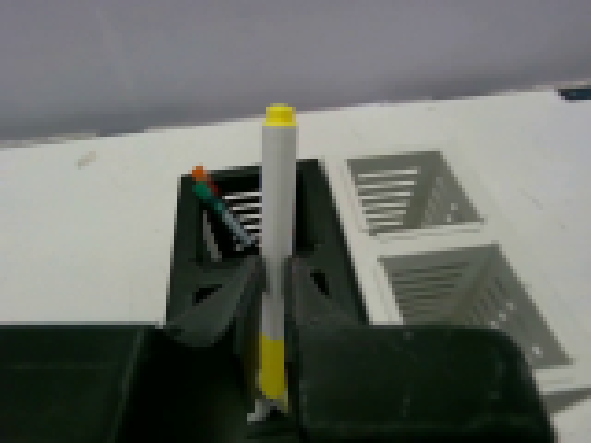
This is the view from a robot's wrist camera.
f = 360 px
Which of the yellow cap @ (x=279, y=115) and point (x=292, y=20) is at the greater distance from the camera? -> point (x=292, y=20)
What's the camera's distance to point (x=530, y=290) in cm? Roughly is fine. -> 20 cm
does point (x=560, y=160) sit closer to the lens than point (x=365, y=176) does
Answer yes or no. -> no
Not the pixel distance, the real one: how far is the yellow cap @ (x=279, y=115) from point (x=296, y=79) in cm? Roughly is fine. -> 45 cm
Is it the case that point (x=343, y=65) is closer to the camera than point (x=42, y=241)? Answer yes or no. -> no
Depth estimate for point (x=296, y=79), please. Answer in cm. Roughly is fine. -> 55 cm
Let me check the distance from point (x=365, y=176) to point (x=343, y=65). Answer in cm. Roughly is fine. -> 32 cm
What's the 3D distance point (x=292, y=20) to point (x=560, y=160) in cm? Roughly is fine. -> 39 cm
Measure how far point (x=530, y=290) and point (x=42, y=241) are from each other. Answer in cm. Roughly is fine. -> 47 cm
